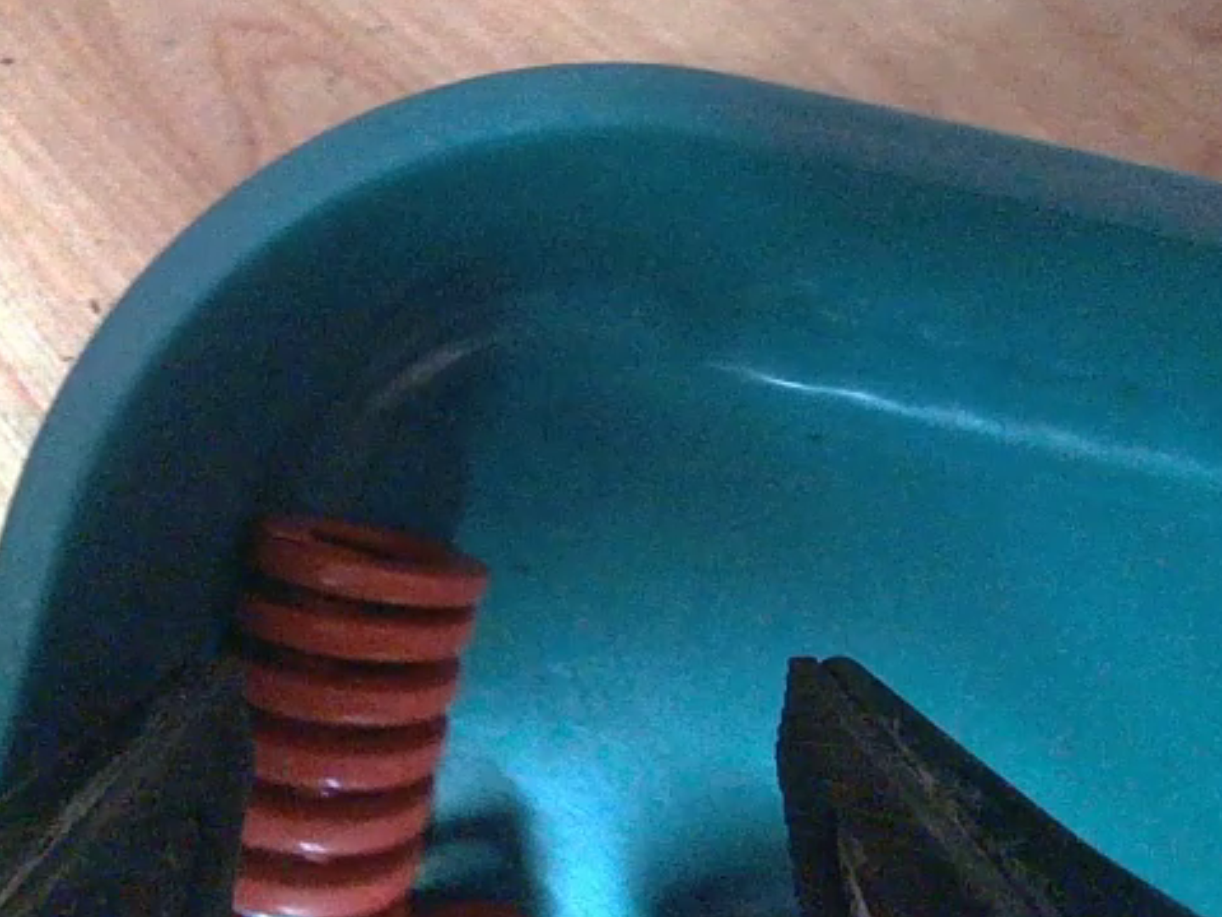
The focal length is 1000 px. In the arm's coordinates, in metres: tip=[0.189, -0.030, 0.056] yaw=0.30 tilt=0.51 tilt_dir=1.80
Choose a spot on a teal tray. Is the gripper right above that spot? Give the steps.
Teal tray: pixel (759, 373)
Where the gripper would land: (500, 623)
Offset right in the picture ~ 0.037 m
Offset up in the picture ~ 0.035 m
Picture right, in the arm's axes = (cos(yaw), sin(yaw)) = (cos(0.30), sin(0.30)) = (0.955, 0.296)
Picture up, in the arm's axes = (-sin(yaw), cos(yaw)) = (-0.296, 0.955)
Move = offset right * picture right + offset up * picture up = 0.037 * (0.955, 0.296) + 0.035 * (-0.296, 0.955) = (0.025, 0.044) m
Target = tip + move = (0.189, -0.030) + (0.025, 0.044) = (0.214, 0.014) m
Length of the move = sqrt(0.025**2 + 0.044**2) = 0.051 m
Lined up (within 0.02 m)? 0.051 >= 0.02, so no
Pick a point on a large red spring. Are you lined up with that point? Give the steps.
Large red spring: pixel (360, 615)
Where the gripper would land: (500, 623)
Offset right in the picture ~ -0.016 m
Offset up in the picture ~ 0.006 m
Picture right, in the arm's axes = (cos(yaw), sin(yaw)) = (cos(0.30), sin(0.30)) = (0.955, 0.296)
Picture up, in the arm's axes = (-sin(yaw), cos(yaw)) = (-0.296, 0.955)
Move = offset right * picture right + offset up * picture up = -0.016 * (0.955, 0.296) + 0.006 * (-0.296, 0.955) = (-0.017, 0.001) m
Target = tip + move = (0.189, -0.030) + (-0.017, 0.001) = (0.172, -0.029) m
Length of the move = sqrt((-0.017)**2 + 0.001**2) = 0.017 m
Lined up (within 0.02 m)? 0.017 < 0.02, so yes
